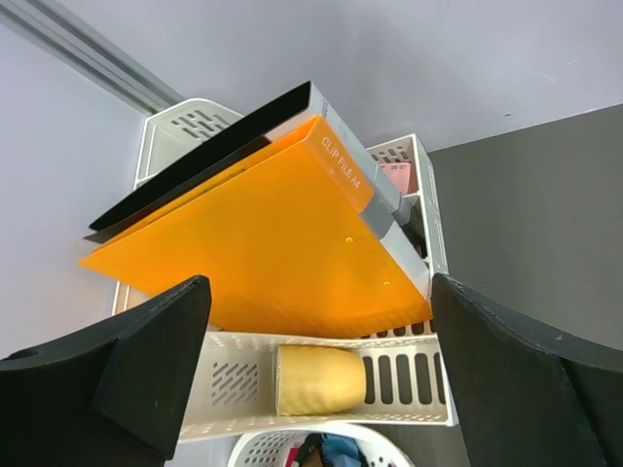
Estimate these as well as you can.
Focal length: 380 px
[request] Give the depth of the orange folder at <273, 253> relative to the camera. I need it in centimetres. Round it. Reply in plain English.
[reply] From the lens, the orange folder at <273, 253> is about 34 centimetres away.
[request] Please tell me the depth of pixel <182, 146> as seen from the camera. I need it in centimetres. Round it. Reply in plain English.
[reply] The distance from the camera to pixel <182, 146> is 46 centimetres.
[request] Distance of pixel <517, 97> from the lens (centimetres)? Round it. Reply in plain English.
[reply] The camera sees pixel <517, 97> at a depth of 44 centimetres.
[request] Work out how far pixel <372, 233> is from the camera's viewpoint. I need it in centimetres. Round it. Reply in plain English.
[reply] From the lens, pixel <372, 233> is about 32 centimetres away.
[request] Can you measure pixel <182, 146> to pixel <41, 89> (centimetres)? Round it. Reply in plain English.
[reply] The real-world distance between pixel <182, 146> and pixel <41, 89> is approximately 15 centimetres.
